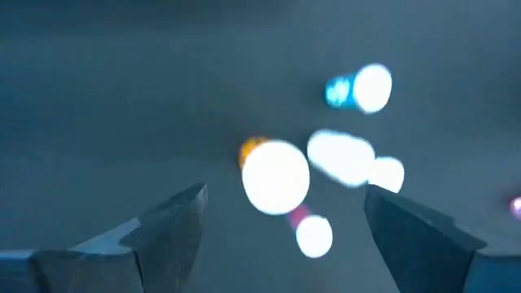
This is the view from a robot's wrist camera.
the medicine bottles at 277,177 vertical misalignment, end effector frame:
Down by 26 millimeters.
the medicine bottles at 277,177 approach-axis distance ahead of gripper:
70 millimeters.
